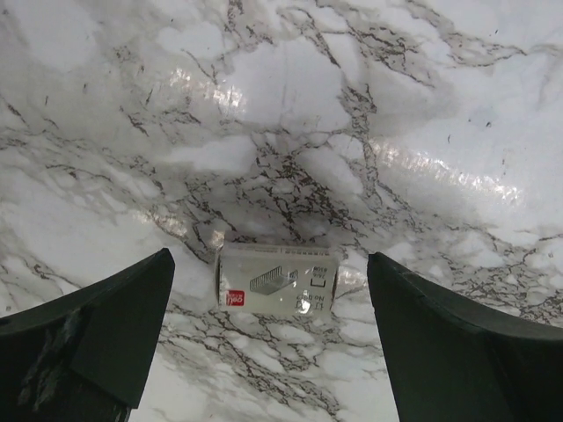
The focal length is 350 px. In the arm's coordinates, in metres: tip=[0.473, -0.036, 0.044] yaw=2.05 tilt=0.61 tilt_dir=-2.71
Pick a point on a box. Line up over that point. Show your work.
Box: pixel (260, 279)
Spot straight below the gripper: (269, 246)
Error right in the image ≈ -0.004 m
Error up in the image ≈ -0.015 m
Image right, in the arm's axes = (cos(yaw), sin(yaw)) = (cos(2.05), sin(2.05)) = (-0.461, 0.887)
Image up, in the arm's axes = (-sin(yaw), cos(yaw)) = (-0.887, -0.461)
Move = error right × image right + error up × image up = -0.004 × (-0.461, 0.887) + (-0.015) × (-0.887, -0.461) = (0.015, 0.003) m
Goal = tip + move = (0.473, -0.036) + (0.015, 0.003) = (0.488, -0.033) m
Distance to move = √(0.015² + 0.003²) = 0.015 m
Already lined up (within 0.02 m)? 0.015 < 0.02, so yes
